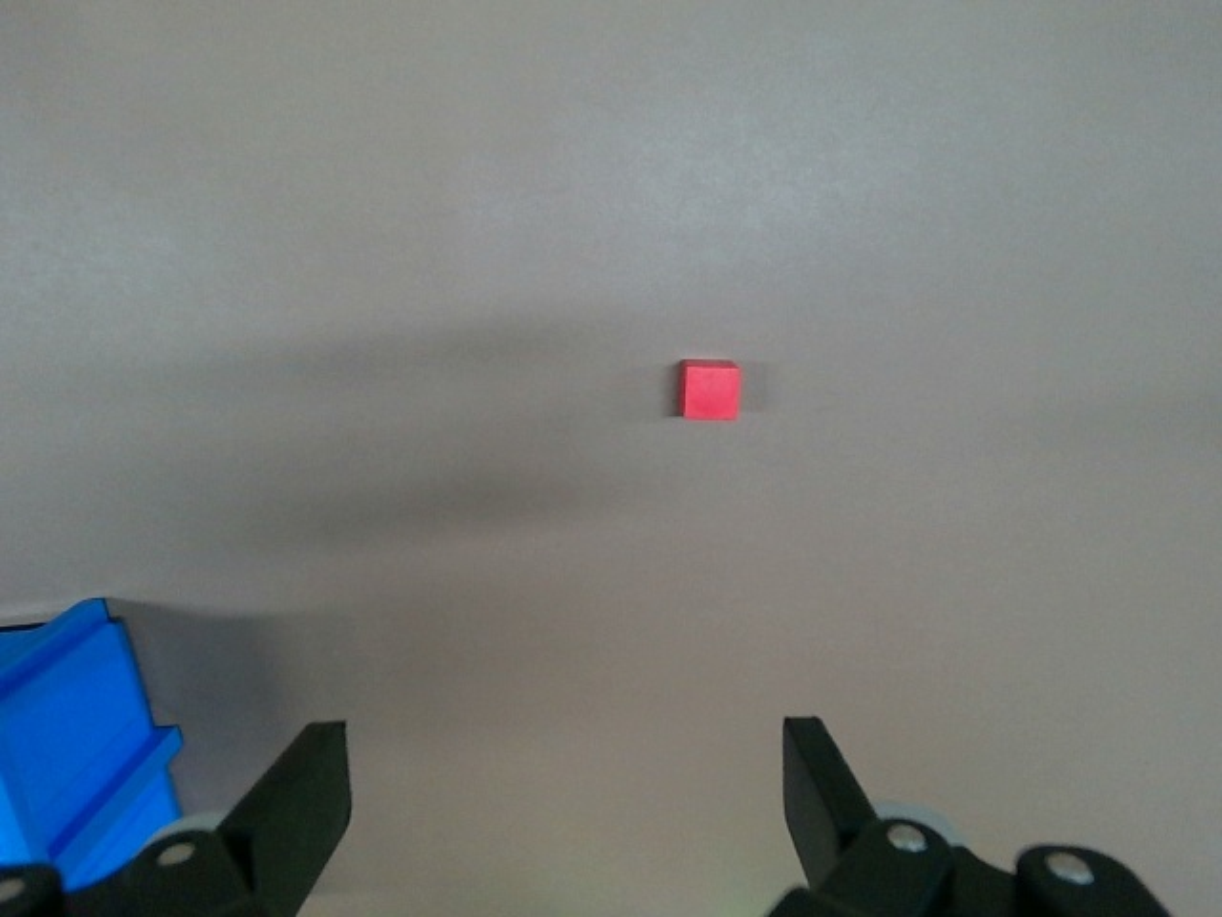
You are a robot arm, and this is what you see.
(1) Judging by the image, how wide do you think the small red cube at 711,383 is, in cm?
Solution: Best guess: 3.9 cm.
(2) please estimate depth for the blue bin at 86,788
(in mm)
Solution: Estimated at 500 mm.
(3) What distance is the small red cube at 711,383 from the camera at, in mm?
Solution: 487 mm from the camera.
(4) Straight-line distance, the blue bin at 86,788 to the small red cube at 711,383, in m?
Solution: It's about 0.505 m.
